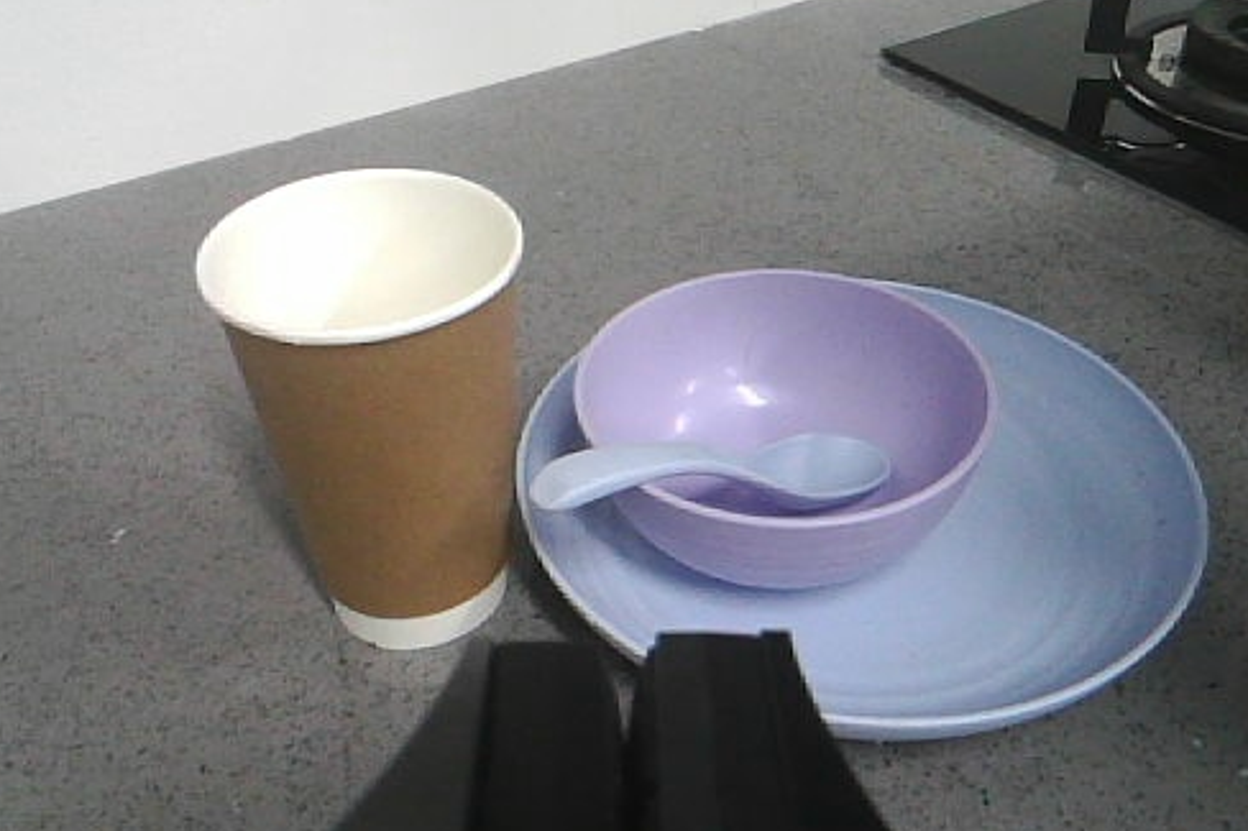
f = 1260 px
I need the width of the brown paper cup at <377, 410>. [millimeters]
That'd be about 74 mm.
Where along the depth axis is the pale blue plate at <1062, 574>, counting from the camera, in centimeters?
The depth is 41.6 cm.
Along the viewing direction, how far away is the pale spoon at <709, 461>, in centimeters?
38.9 cm.
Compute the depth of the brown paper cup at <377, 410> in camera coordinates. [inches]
It's about 13.2 in away.
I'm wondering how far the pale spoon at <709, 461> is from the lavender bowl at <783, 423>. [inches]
Roughly 3.6 in in a straight line.
